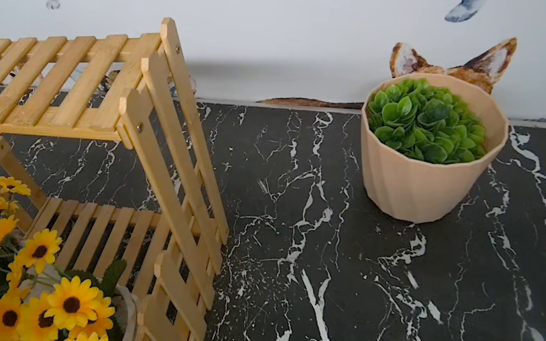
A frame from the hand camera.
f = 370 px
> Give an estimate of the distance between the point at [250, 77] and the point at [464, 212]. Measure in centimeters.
~36.3 centimeters
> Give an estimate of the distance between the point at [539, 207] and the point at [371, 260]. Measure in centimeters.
~20.8 centimeters
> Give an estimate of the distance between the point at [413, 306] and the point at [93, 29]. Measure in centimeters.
~63.2 centimeters
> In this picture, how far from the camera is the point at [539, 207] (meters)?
~0.501 meters
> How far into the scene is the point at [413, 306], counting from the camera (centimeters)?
~43.4 centimeters
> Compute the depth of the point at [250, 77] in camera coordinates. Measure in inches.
~25.3 inches
